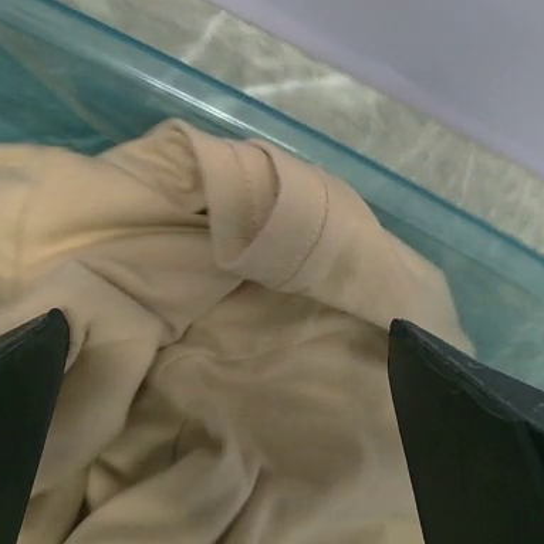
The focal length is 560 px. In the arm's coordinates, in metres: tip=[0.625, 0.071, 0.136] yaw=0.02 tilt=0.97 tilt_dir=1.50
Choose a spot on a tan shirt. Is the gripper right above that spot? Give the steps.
Tan shirt: at (223, 402)
Where the gripper would land: (215, 325)
Gap right in the picture ≈ 0.002 m
Gap up in the picture ≈ -0.025 m
Picture right, in the arm's axes = (cos(yaw), sin(yaw)) = (cos(0.02), sin(0.02)) = (1.000, 0.020)
Picture up, in the arm's axes = (-sin(yaw), cos(yaw)) = (-0.020, 1.000)
Move = gap right × picture right + gap up × picture up = 0.002 × (1.000, 0.020) + (-0.025) × (-0.020, 1.000) = (0.003, -0.025) m
New position = tip + move = (0.625, 0.071) + (0.003, -0.025) = (0.628, 0.046) m
Length of the move = √(0.003² + (-0.025)²) = 0.025 m
Lined up (within 0.02 m)? 0.025 ≥ 0.02, so no
